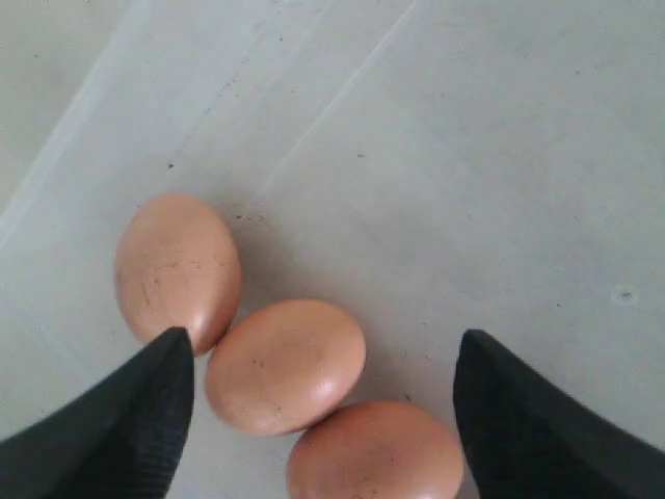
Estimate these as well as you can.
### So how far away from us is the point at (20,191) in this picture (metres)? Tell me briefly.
It's about 0.239 m away.

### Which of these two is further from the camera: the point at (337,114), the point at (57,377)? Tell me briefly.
Farther: the point at (57,377)

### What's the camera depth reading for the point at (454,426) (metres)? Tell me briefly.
The camera is 0.191 m from the point at (454,426).

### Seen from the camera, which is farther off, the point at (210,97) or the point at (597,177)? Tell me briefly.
The point at (210,97), I'd say.

